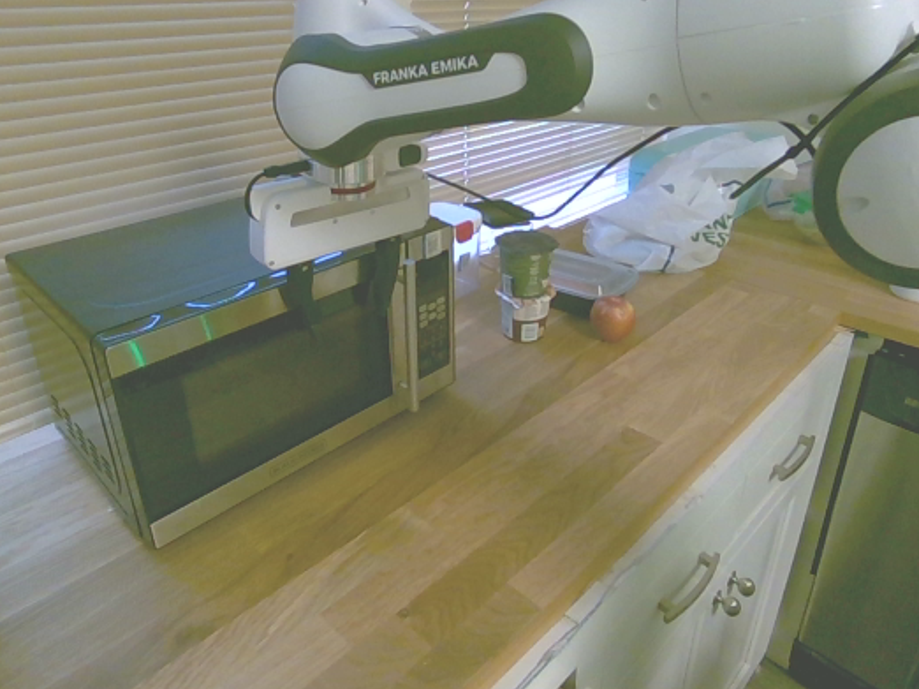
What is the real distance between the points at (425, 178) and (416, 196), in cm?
2.2
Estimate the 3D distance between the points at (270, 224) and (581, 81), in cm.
33.8
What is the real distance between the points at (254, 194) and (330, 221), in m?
0.080
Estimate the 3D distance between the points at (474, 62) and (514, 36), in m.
0.031
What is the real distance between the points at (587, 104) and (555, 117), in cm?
2.2
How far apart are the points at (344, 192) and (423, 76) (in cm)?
23.6
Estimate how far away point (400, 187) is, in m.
0.738
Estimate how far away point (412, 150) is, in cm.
70.8
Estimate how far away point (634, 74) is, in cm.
42.4
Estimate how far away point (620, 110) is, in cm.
44.3
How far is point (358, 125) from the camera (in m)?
0.504
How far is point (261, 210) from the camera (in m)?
0.647
